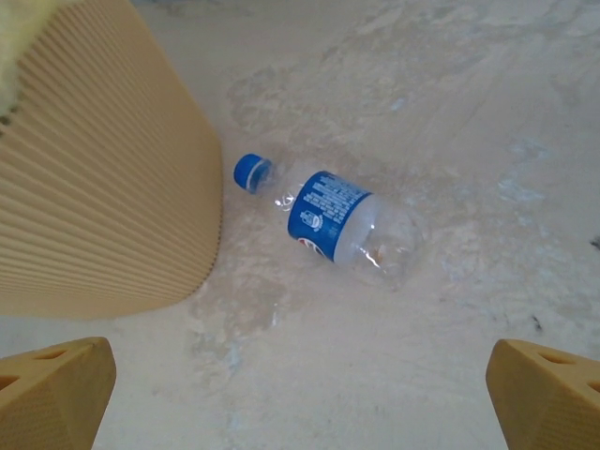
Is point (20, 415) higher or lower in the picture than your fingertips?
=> lower
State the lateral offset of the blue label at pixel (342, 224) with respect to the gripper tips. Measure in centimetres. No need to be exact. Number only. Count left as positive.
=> -3
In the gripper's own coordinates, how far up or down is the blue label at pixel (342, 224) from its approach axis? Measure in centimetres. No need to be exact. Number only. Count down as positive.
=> 4
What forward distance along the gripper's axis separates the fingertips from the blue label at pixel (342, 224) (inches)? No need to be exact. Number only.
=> 6
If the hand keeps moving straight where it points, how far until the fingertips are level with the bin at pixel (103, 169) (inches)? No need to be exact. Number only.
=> 4
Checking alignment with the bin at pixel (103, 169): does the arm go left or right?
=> left
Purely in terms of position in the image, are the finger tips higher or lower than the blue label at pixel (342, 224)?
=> lower
